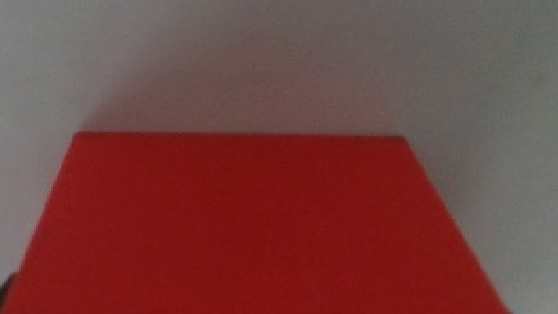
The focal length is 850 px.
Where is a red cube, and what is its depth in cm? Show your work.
Location: (252, 269)
Edges: (10, 293), (496, 293)
Size in pixels = 496 - 10 = 486 px
Real size ≈ 5.4 cm
Distance = focal length × real size / size in pixels = 850 × 5.4 / 486 = 9.4 cm
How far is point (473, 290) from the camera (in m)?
0.096
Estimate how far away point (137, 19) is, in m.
0.132
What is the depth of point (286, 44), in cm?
13.4
